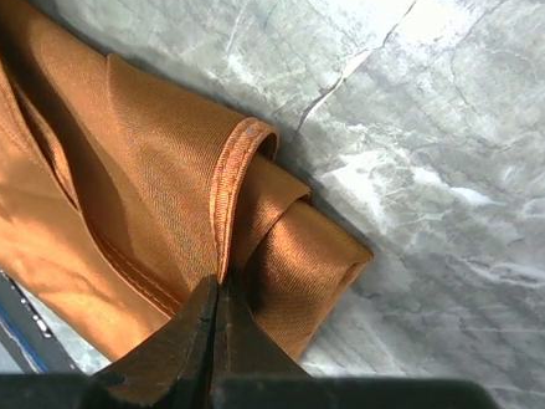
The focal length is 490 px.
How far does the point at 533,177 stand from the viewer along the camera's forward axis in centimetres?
10.8

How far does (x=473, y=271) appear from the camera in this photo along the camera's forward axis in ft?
0.41

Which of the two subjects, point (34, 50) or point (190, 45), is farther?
point (34, 50)

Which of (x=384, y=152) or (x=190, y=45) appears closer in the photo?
(x=384, y=152)

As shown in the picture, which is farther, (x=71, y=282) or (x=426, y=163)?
(x=71, y=282)

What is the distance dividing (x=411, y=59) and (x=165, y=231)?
3.24 inches

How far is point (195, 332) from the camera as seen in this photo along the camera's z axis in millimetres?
97

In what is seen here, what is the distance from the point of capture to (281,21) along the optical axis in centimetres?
12.7

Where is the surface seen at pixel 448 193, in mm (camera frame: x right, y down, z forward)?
(42, -3, 120)

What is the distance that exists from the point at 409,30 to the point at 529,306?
0.232 feet

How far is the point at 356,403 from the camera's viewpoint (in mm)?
33

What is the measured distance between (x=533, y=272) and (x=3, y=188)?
243mm

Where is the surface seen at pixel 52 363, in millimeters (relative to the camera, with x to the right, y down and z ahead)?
(-174, 126, 368)

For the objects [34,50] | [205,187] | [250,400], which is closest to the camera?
[250,400]

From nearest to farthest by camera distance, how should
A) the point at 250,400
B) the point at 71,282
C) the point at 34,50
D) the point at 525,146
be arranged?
the point at 250,400, the point at 525,146, the point at 34,50, the point at 71,282

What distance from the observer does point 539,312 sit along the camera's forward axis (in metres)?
0.12

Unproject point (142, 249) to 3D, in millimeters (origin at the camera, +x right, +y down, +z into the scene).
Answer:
(-49, 17, 181)

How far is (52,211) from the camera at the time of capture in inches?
9.17

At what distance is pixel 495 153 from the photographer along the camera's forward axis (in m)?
0.11

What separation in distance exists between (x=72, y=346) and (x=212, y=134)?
26.0 cm

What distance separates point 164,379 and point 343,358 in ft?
0.35

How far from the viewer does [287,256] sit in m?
0.13

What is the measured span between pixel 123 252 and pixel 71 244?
2.27 inches
